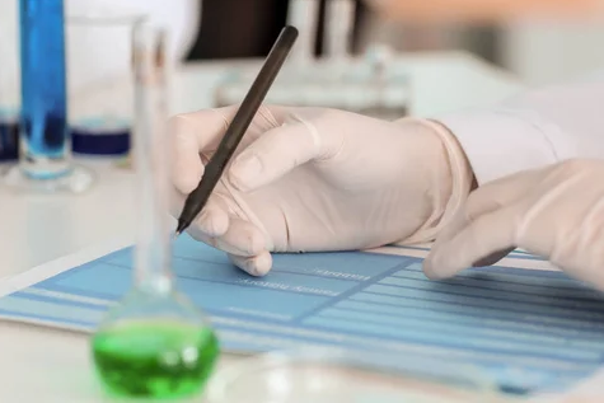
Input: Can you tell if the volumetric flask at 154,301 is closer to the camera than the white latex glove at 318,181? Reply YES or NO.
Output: YES.
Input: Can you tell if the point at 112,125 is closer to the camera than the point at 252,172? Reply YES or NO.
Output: NO.
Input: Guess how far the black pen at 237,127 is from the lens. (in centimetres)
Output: 91.0 centimetres.
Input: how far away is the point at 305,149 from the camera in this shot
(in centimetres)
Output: 91.6 centimetres.
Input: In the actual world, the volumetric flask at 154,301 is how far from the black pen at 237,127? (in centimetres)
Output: 16.9 centimetres.
